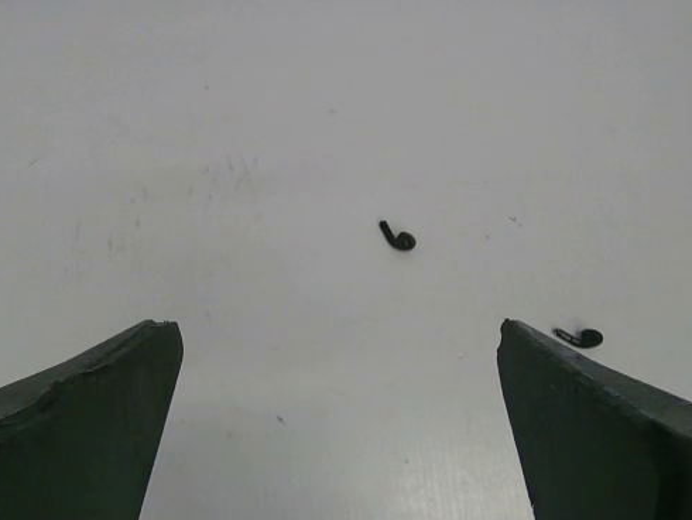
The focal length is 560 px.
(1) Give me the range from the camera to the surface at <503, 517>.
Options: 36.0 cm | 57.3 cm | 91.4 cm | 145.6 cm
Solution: 36.0 cm
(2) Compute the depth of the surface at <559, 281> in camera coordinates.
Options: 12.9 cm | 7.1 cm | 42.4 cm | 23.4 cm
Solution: 42.4 cm
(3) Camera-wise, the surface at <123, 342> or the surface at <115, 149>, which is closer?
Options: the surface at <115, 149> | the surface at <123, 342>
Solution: the surface at <123, 342>
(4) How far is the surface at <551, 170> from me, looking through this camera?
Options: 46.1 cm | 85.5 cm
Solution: 46.1 cm
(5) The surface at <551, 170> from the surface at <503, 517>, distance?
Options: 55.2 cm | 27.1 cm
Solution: 27.1 cm
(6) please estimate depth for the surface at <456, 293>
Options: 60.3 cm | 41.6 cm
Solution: 41.6 cm
